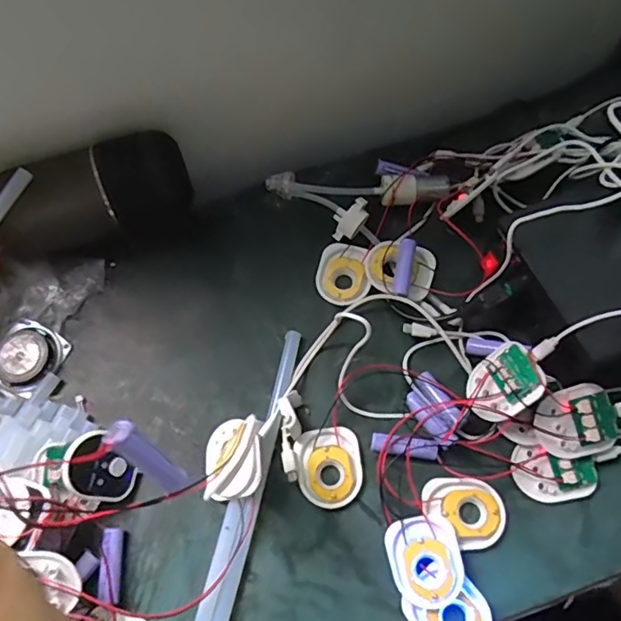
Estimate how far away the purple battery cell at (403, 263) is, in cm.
45.3
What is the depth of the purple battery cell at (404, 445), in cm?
41.3
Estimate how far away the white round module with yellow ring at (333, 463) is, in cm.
41.6
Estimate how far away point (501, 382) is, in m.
0.390
